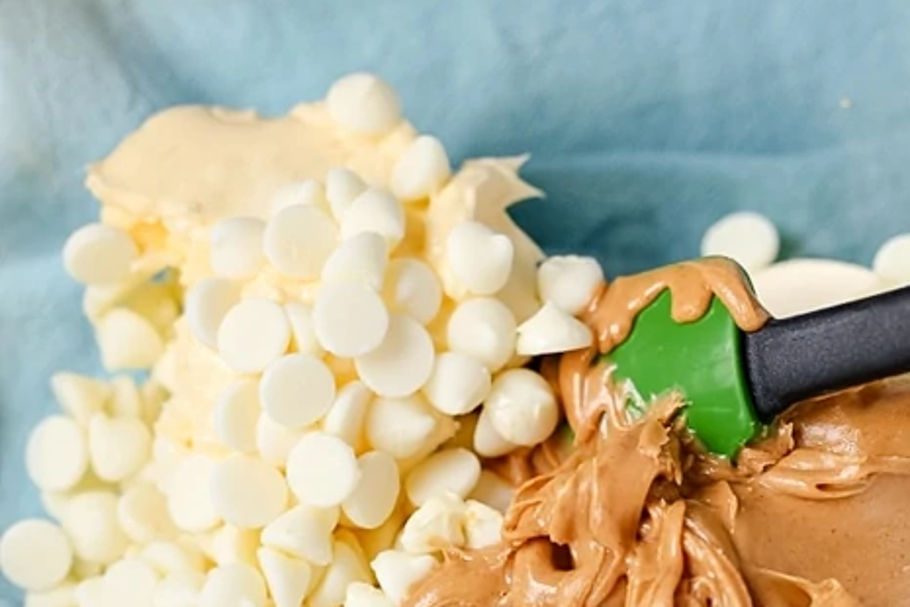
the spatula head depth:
36 cm
